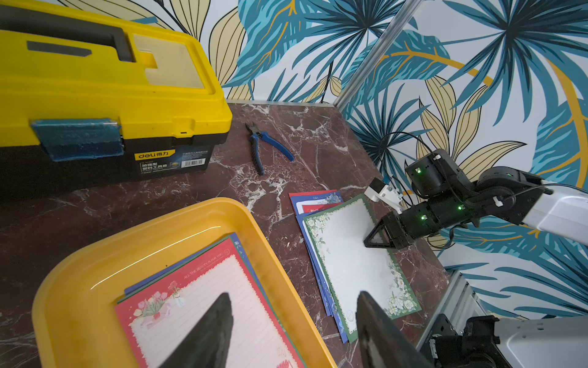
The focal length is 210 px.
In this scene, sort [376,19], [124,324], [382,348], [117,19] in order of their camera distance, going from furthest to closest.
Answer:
1. [376,19]
2. [117,19]
3. [124,324]
4. [382,348]

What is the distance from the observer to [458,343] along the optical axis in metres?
0.429

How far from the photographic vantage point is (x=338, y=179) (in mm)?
632

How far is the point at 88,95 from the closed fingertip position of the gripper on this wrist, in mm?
282

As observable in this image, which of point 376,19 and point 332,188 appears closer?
point 332,188

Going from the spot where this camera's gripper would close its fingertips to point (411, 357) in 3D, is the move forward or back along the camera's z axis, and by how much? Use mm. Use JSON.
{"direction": "back", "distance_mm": 35}

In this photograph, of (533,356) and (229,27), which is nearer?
(533,356)

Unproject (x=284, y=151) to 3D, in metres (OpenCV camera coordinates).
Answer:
(-0.026, -0.080, 0.565)

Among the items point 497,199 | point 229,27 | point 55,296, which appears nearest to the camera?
point 55,296

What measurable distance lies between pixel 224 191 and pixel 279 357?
29.1cm

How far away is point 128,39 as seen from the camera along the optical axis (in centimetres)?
27.9

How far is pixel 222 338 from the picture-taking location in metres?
0.082

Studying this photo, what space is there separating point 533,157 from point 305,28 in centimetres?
66.2

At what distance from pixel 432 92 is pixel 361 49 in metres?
0.273

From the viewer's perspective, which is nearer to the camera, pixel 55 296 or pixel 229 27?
pixel 55 296

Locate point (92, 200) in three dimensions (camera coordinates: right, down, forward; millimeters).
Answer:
(-310, 26, 318)

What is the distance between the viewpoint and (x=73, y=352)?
0.721 feet

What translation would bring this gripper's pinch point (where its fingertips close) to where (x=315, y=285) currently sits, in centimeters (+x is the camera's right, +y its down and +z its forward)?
(4.6, 14.7, 33.0)

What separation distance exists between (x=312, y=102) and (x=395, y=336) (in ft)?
2.730

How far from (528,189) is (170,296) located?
537mm

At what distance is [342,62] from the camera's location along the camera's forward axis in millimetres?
727

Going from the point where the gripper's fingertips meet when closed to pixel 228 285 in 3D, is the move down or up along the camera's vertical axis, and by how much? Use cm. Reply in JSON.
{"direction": "down", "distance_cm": 10.8}

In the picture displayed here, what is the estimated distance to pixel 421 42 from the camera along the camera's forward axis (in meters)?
0.655

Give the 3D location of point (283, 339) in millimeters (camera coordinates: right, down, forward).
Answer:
(-17, 238, 335)

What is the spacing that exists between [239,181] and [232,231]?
0.376 ft

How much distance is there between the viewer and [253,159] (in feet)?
1.668

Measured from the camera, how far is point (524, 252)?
56.4cm
